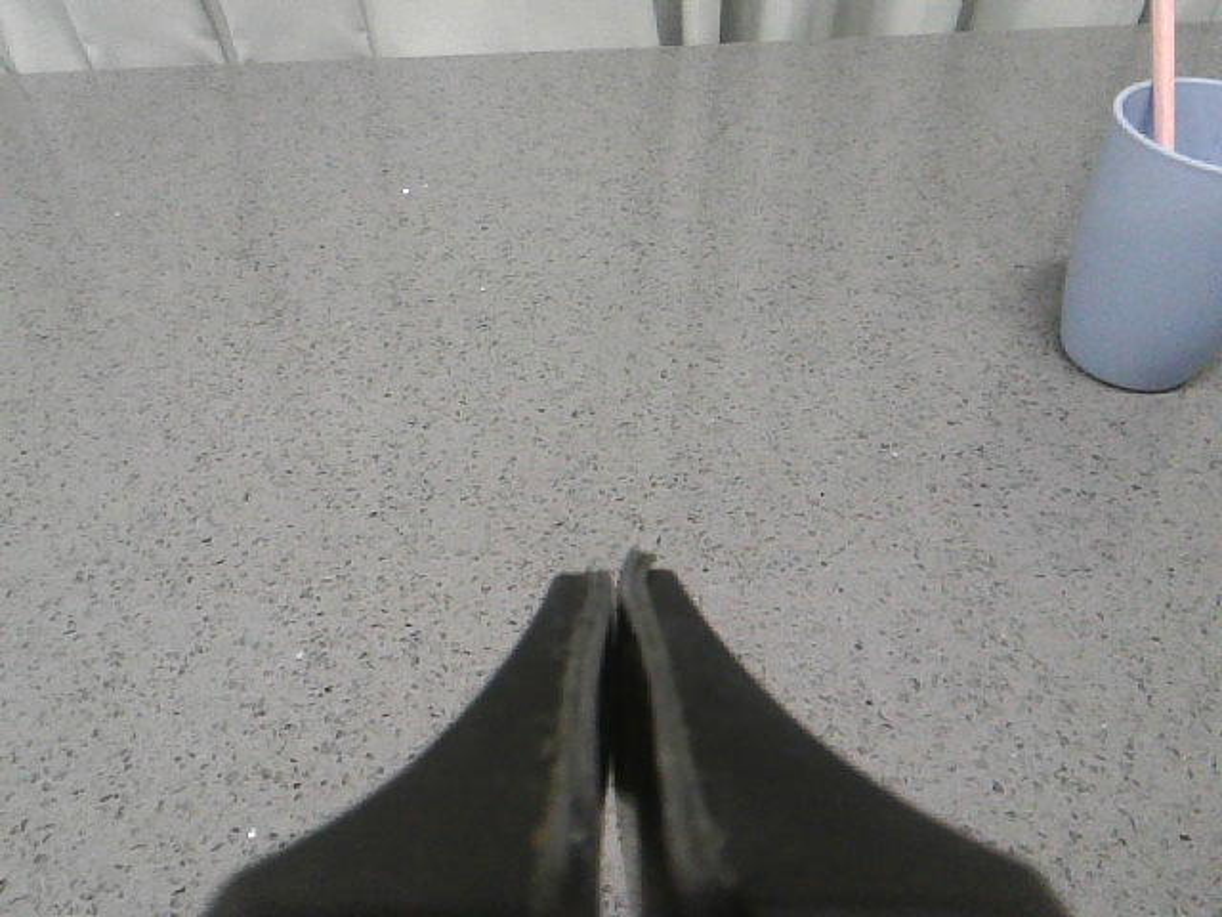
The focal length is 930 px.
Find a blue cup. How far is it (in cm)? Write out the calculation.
Location: (1142, 281)
Endpoints: (1141, 83), (1141, 390)
Span in pixels = 390 − 83 = 307 px
Real span ≈ 11.9 cm
Depth = focal length × real span / span in pixels = 930 × 11.9 / 307 = 36.0 cm
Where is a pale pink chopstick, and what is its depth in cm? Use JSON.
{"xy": [1159, 100], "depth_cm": 35.4}
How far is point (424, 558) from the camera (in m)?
0.325
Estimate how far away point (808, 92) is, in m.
0.598
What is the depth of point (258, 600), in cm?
31.3
